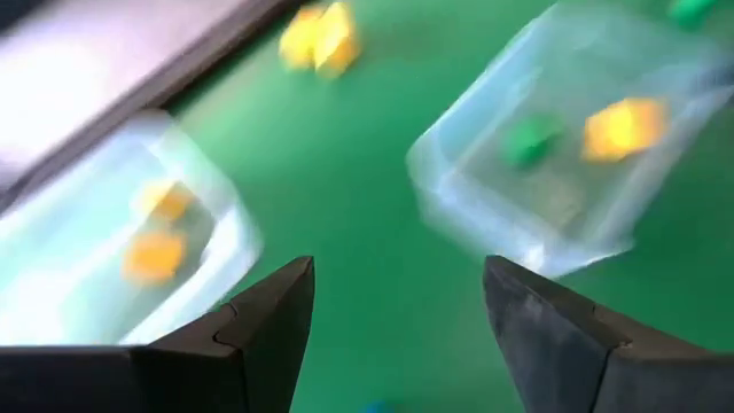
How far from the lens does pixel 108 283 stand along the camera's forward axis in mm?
329

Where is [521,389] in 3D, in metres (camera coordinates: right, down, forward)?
(0.036, 0.042, 0.087)

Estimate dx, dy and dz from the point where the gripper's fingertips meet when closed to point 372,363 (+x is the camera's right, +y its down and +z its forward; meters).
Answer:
(-0.008, 0.095, 0.166)

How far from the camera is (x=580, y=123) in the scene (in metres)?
0.35

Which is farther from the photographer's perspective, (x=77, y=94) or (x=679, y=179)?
(x=77, y=94)

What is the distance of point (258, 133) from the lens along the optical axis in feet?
1.27

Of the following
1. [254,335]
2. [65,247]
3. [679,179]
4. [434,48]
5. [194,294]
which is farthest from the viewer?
[434,48]

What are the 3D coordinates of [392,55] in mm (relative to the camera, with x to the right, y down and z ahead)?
(26, -173, 418)

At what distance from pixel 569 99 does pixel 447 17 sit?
0.582 feet

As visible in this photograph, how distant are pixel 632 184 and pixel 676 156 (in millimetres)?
52

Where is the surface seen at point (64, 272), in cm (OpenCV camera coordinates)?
(-27.9, 5.8, 33.7)

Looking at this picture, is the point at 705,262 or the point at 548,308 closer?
the point at 548,308

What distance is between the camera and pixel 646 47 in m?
0.38

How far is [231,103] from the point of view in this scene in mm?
412

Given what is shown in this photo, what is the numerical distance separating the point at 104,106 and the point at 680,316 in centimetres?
59.3

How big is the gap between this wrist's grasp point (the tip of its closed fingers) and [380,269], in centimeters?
20.1

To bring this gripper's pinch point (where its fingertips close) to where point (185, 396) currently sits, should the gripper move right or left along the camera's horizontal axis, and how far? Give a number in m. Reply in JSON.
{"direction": "left", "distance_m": 0.032}

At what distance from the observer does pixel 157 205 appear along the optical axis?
0.34 metres

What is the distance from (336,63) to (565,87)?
0.761ft

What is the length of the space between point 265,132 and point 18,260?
0.851 feet

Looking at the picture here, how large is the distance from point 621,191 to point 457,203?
13.8 centimetres

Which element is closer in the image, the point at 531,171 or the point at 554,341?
the point at 554,341

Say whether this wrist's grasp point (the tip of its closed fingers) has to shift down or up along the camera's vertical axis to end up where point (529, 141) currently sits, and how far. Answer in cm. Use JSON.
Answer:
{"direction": "up", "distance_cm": 7.5}

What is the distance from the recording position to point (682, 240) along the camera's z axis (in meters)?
0.29

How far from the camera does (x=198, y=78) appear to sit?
42.8 centimetres

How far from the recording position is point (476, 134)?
34.8cm

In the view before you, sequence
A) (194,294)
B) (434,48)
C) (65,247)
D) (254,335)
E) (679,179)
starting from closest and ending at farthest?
(254,335), (194,294), (679,179), (65,247), (434,48)
